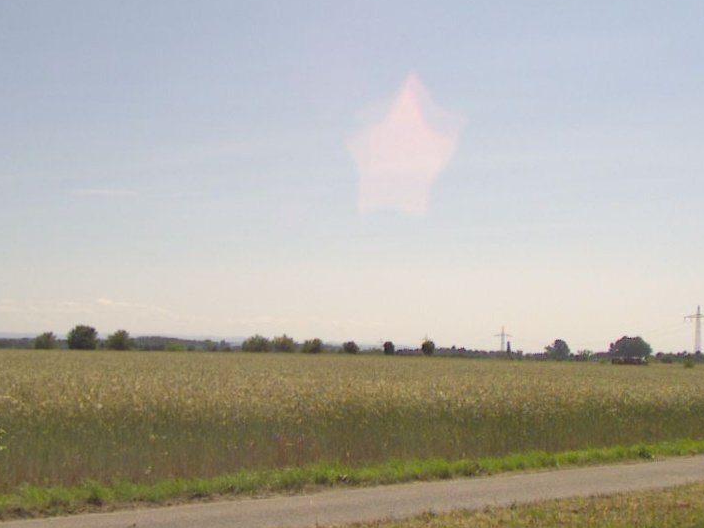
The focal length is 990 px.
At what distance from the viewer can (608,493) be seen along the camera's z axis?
12781 millimetres

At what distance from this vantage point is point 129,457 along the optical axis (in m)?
13.5

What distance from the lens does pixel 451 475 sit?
15270mm

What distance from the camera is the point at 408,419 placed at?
17.5 metres

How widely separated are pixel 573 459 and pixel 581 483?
3.21 meters

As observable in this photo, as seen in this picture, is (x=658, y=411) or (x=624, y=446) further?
(x=658, y=411)

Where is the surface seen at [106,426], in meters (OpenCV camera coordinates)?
(-3.44, 2.17, 13.48)

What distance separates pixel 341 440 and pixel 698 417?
1197 centimetres

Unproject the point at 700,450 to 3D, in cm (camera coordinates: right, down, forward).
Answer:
(706, 369, 2093)

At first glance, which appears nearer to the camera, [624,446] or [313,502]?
[313,502]

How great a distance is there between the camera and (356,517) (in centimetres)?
1076

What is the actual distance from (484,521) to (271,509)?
2659 millimetres

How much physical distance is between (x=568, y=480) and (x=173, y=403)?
239 inches

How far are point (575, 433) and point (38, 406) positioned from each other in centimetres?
1206

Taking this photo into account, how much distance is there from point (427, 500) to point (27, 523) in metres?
5.00

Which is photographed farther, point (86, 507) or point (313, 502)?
point (313, 502)

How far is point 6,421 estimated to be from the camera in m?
12.5

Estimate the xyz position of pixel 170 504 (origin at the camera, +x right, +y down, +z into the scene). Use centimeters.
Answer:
(-218, 278, 1160)

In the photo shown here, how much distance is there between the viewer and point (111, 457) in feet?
44.6

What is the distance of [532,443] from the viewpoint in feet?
64.6

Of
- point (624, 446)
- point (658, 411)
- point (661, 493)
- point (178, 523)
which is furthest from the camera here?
point (658, 411)

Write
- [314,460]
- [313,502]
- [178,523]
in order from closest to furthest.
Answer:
1. [178,523]
2. [313,502]
3. [314,460]

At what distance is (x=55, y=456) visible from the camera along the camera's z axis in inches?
502
